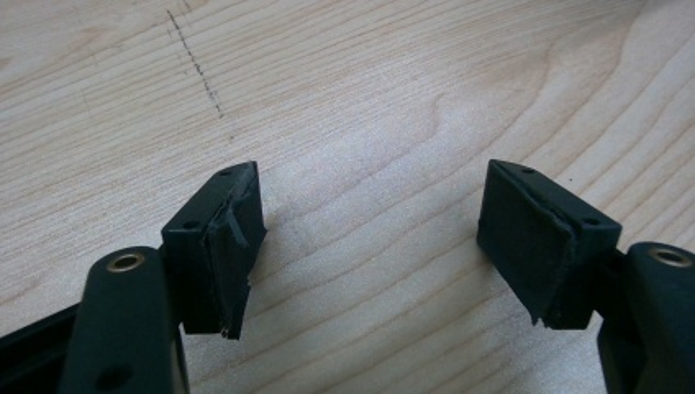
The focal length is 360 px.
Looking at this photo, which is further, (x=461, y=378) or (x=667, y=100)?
(x=667, y=100)

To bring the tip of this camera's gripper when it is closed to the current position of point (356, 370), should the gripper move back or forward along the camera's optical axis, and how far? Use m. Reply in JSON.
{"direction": "back", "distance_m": 0.017}

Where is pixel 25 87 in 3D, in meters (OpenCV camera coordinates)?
(-0.119, -0.040, 0.130)

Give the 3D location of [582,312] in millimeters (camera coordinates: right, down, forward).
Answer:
(47, 23, 71)

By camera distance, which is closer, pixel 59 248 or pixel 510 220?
pixel 510 220

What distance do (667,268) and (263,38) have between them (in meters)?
0.14

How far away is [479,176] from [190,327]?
0.302ft

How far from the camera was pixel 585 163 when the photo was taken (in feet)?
0.38

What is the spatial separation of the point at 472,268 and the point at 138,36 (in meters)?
0.15

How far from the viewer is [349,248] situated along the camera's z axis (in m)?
0.10

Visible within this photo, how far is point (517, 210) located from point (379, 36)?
95 millimetres

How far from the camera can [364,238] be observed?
0.347 feet

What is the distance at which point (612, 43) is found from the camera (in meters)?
0.14

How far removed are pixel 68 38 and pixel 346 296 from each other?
0.15 metres

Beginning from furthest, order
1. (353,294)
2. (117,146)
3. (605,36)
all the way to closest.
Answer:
(605,36) → (117,146) → (353,294)

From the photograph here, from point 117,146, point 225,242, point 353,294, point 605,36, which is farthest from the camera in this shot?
point 605,36

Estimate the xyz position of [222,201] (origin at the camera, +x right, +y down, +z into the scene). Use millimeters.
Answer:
(-27, 1, 75)

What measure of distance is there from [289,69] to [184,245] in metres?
0.09

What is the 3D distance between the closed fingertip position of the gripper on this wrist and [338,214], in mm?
12

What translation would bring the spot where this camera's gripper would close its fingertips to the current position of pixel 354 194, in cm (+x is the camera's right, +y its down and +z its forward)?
(-0.2, 0.4, 0.4)

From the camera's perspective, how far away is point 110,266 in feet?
0.21

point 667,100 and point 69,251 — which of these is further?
point 667,100

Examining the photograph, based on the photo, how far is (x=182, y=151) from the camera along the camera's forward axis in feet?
0.39

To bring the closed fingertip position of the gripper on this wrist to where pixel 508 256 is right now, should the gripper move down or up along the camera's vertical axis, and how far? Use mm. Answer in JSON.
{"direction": "down", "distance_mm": 19}

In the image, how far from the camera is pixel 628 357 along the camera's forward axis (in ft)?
0.20

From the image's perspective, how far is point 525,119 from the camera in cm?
12.5

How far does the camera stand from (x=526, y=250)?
3.05 inches
